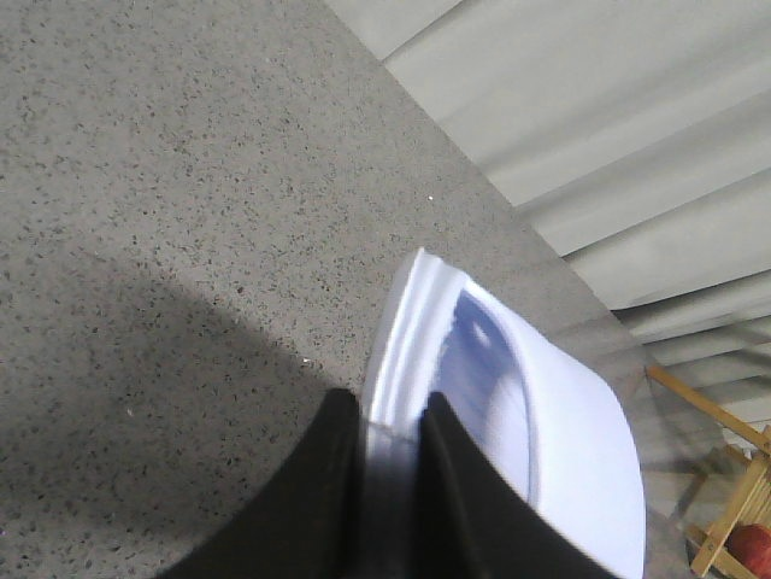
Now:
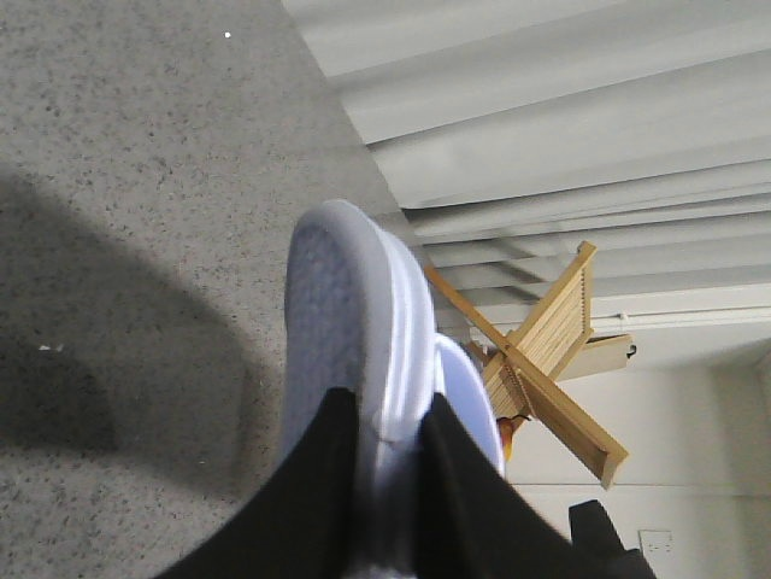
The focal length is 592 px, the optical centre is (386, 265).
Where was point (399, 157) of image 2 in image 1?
[597, 262]
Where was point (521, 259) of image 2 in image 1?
[762, 345]
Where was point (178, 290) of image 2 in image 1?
hidden
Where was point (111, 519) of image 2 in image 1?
out of view
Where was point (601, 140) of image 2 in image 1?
out of view
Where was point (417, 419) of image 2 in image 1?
moved
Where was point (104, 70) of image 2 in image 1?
[352, 250]
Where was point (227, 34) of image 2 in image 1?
[430, 197]
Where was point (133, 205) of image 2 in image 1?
hidden
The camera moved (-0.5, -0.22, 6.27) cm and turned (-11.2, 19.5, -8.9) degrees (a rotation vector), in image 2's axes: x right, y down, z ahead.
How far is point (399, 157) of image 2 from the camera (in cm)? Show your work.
Same point in image 1: (597, 262)
Lens distortion: small
Corrected for the turn = (597, 262) rotated by (11.2, -19.5, 8.9) degrees = (396, 164)
Parallax in y = 164 - 157 = 7 px, too small to triangulate
Depth by eye: about 80.0 cm
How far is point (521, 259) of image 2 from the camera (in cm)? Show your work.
Same point in image 1: (762, 345)
Lens distortion: small
Corrected for the turn = (762, 345) rotated by (11.2, -19.5, 8.9) degrees = (514, 260)
Parallax in x = 514 - 521 = -7 px, too small to triangulate
Depth by eye: about 109.9 cm
